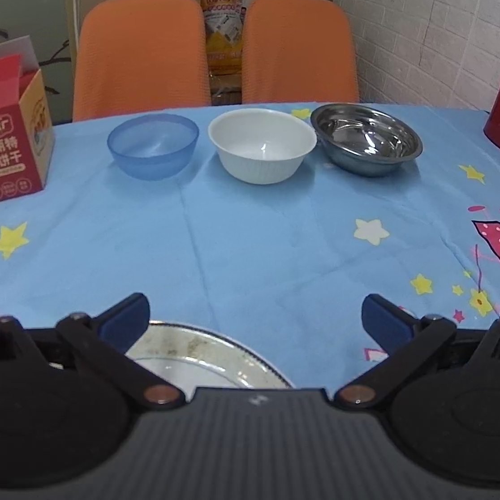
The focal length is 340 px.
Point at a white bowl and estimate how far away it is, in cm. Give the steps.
Location: (262, 147)
Edge pixels: (213, 144), (312, 148)
Apparent size = √((312 − 213)² + (148 − 144)²) = 99 px
Physical size ≈ 10.7 cm
Depth = focal length × physical size / apparent size = 340 × 10.7 / 99 = 36.7 cm
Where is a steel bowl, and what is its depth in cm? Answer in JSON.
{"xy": [368, 143], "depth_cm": 42.1}
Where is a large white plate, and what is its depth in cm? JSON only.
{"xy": [192, 357], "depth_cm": 18.3}
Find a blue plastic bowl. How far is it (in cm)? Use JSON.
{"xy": [150, 147], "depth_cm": 38.6}
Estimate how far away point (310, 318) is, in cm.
24.3
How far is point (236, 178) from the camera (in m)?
0.355
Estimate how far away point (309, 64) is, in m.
0.922
